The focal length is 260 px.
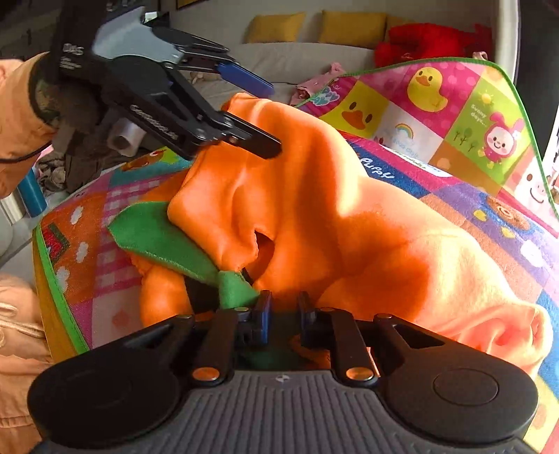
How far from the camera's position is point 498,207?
0.910 feet

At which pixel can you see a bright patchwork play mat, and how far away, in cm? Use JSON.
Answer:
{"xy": [472, 115], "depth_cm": 43.6}

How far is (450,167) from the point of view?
0.532 m

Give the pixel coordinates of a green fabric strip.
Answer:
(168, 241)

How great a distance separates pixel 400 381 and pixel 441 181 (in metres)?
0.362

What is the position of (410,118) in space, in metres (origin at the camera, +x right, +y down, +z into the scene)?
(0.319, -0.298, 0.550)

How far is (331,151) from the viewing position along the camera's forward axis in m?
0.160

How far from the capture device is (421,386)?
47 mm

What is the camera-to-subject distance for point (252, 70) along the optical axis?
1.437 m

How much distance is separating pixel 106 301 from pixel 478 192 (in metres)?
0.474

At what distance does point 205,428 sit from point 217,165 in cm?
16.1

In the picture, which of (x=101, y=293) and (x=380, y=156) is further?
(x=380, y=156)

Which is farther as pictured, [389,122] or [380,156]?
[389,122]

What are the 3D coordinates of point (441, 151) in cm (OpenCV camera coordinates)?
(39.0, -21.1, 53.1)

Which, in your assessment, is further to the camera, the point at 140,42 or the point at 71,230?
the point at 71,230

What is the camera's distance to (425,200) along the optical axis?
28.8cm

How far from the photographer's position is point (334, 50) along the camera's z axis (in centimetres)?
111.6

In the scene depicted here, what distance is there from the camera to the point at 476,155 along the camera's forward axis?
477 mm

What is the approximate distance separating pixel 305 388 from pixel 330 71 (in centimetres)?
141.6
